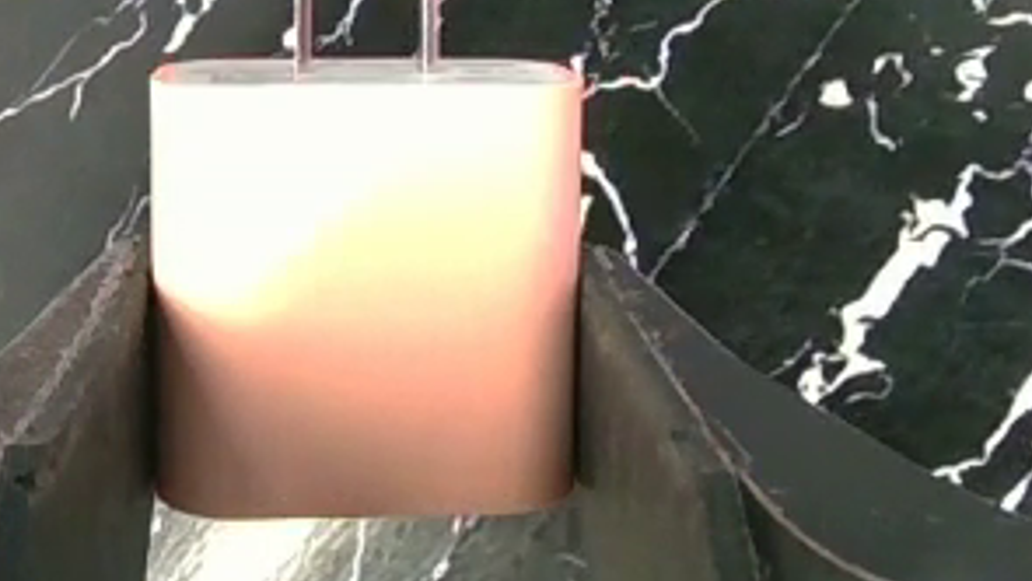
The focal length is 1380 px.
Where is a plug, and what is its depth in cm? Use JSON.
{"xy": [365, 218], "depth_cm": 12.6}
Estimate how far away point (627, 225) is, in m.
0.319
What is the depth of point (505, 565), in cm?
30.1
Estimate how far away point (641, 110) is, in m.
0.328
